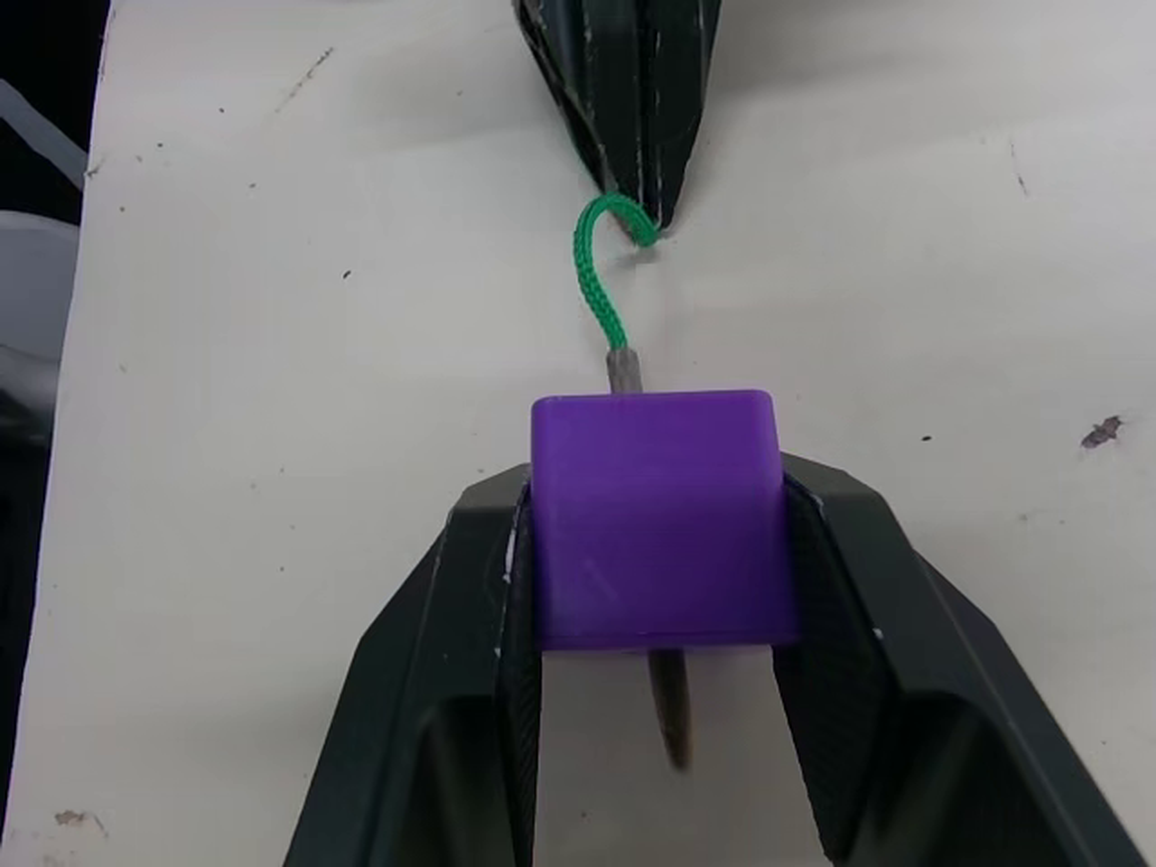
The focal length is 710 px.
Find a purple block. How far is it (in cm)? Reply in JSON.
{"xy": [663, 521], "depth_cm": 7.9}
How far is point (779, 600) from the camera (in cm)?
7.6
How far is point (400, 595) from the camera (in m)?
0.069
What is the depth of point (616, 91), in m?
0.111
